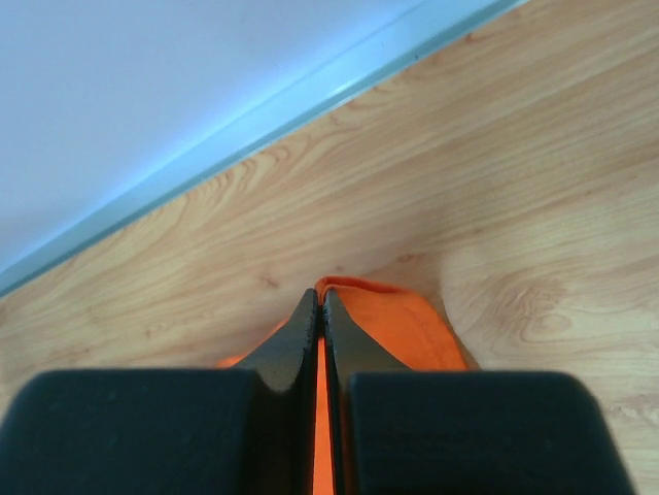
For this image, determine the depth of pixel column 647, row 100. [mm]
171
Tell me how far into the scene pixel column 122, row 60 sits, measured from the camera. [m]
0.207
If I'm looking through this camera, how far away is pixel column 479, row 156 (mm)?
206
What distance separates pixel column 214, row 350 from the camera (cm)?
31.3
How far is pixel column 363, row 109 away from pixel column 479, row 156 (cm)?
7.3
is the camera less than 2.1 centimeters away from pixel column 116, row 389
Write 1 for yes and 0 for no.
0
